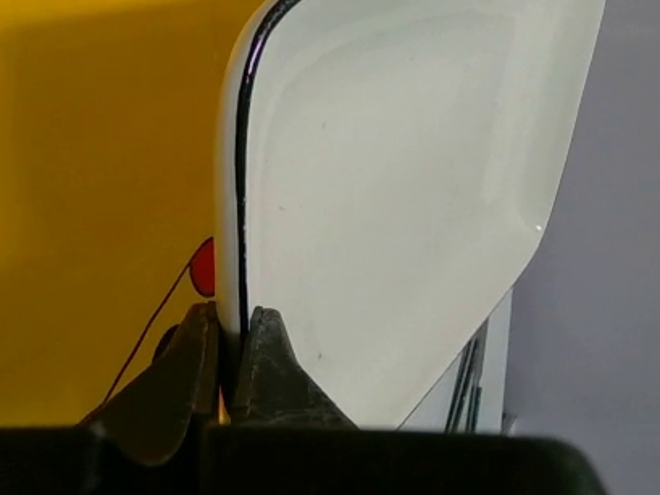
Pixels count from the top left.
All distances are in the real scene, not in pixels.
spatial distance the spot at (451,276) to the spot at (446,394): 13.4in
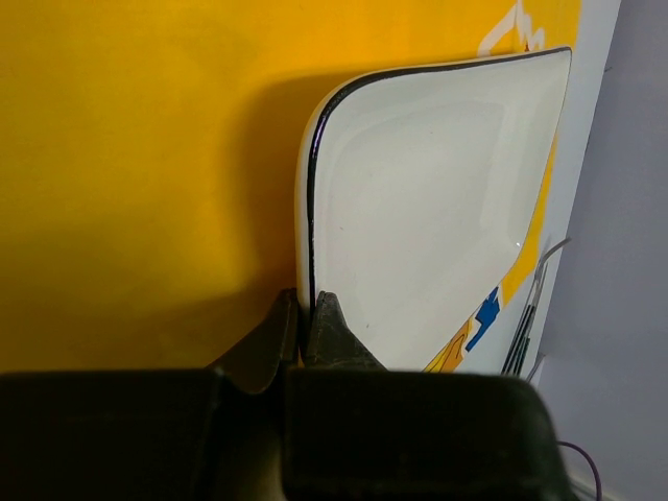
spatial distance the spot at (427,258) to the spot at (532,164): 6.6in
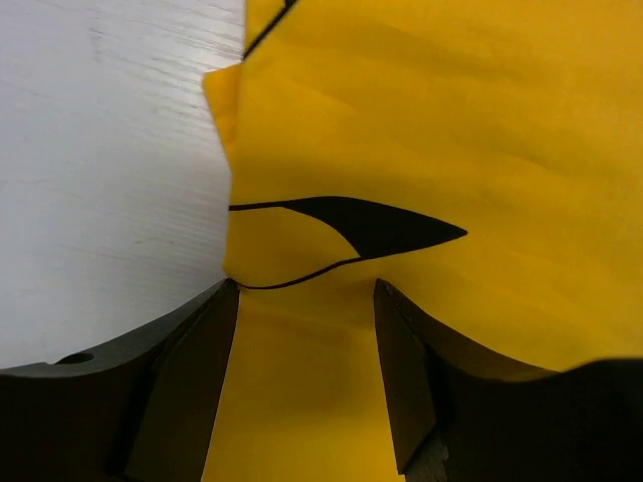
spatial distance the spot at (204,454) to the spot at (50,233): 4.5in
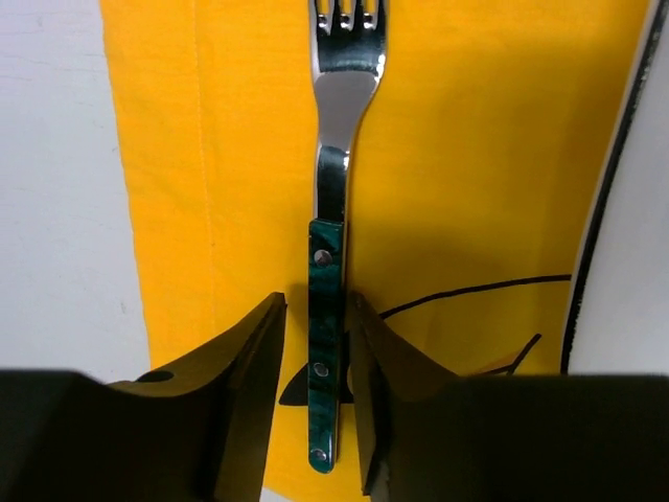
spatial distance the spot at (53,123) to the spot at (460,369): 8.0in
